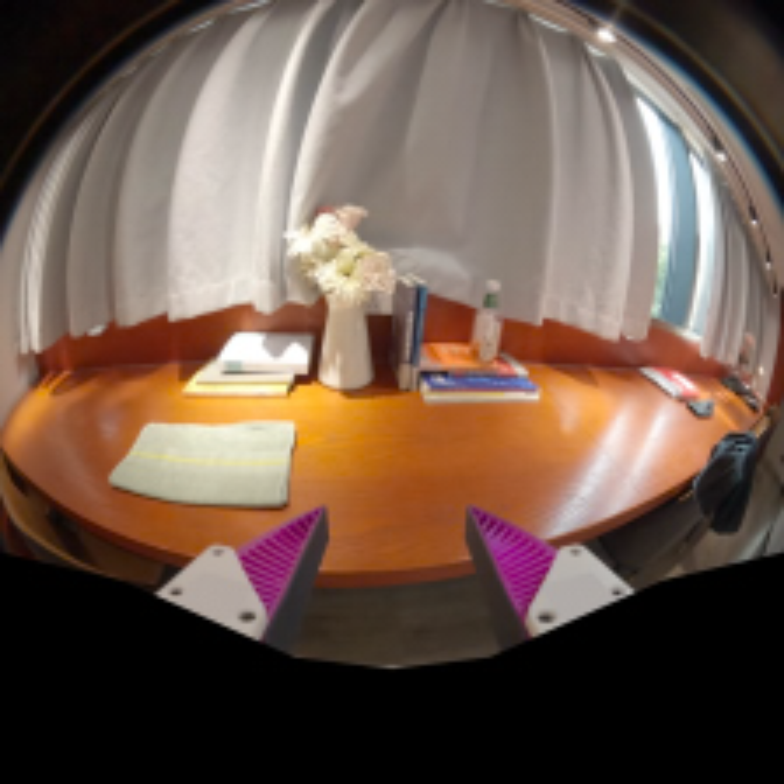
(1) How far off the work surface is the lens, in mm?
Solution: 339
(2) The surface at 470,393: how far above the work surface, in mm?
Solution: 18
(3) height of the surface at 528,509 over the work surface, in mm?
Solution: 0
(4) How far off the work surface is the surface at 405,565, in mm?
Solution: 0
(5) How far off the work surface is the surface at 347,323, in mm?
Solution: 147
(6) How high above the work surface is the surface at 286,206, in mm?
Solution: 404
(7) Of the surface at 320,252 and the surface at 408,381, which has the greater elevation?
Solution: surface at 320,252
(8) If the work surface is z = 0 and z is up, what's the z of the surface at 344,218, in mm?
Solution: 371
